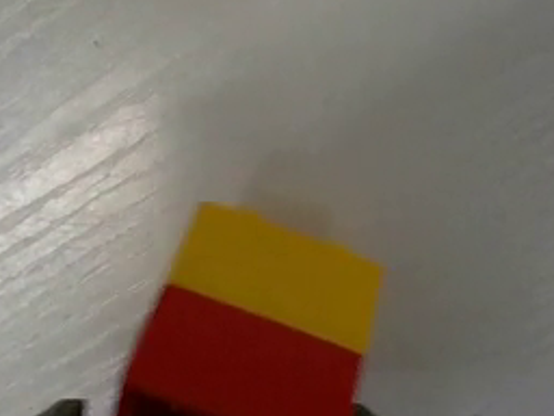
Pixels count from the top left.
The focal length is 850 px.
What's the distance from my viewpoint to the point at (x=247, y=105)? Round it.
6 inches, roughly.

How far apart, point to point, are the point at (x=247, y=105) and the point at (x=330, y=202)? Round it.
About 1 inch apart.

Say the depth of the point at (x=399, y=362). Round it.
Depth: 6 inches.

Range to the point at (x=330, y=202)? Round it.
About 6 inches.

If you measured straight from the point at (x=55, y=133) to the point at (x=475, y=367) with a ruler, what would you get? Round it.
Around 3 inches.

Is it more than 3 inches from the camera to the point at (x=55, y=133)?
yes

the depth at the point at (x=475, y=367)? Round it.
The point at (x=475, y=367) sits about 6 inches away.

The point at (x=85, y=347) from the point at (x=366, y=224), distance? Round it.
Around 2 inches.

